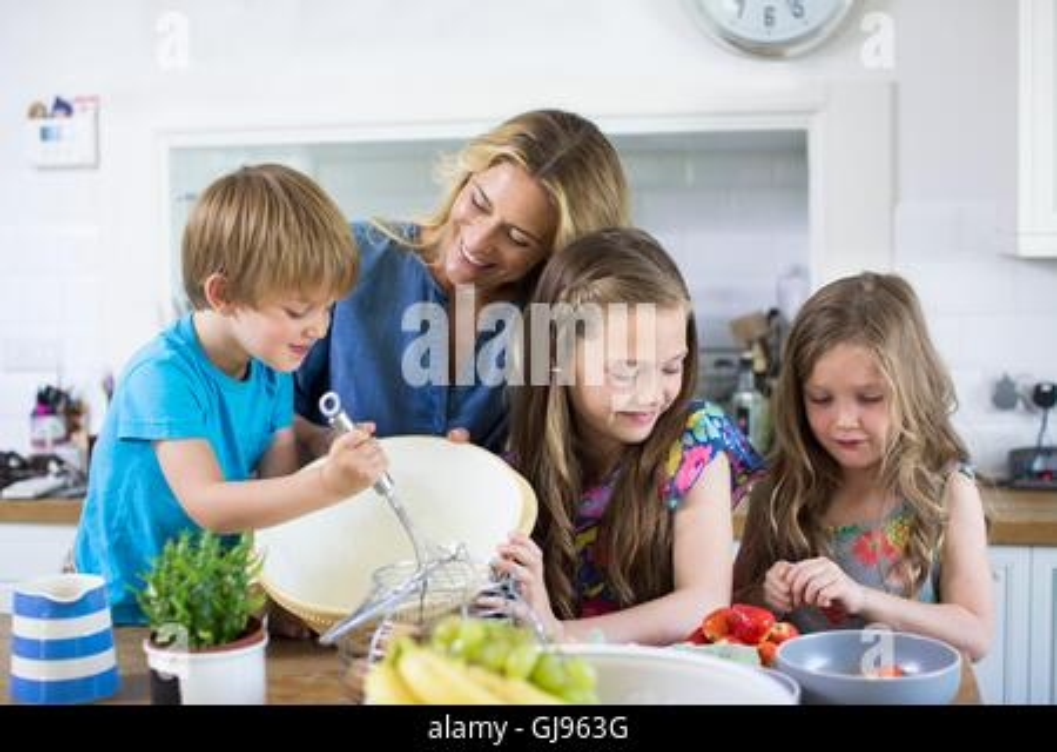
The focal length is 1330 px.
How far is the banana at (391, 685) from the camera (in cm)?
88.6
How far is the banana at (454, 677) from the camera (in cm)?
86.2
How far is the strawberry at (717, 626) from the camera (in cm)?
127.8
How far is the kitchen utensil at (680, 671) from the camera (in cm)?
105.0
